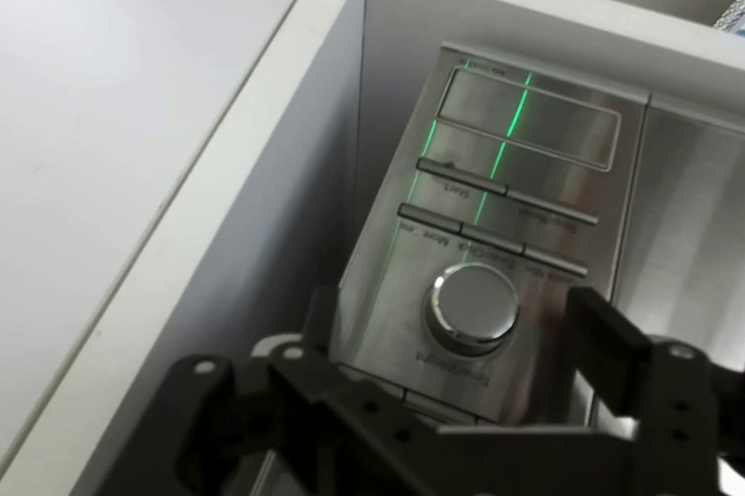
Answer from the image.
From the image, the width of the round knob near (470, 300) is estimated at 1.1 in.
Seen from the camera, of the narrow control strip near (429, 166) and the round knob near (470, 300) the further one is the narrow control strip.
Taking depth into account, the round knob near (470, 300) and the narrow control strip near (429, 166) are 2.4 in apart.
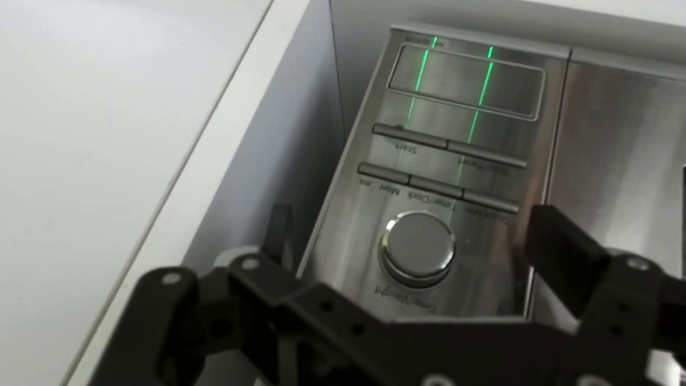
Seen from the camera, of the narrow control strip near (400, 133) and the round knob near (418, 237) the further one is the narrow control strip.
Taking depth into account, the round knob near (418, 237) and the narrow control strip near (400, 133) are 2.3 in apart.
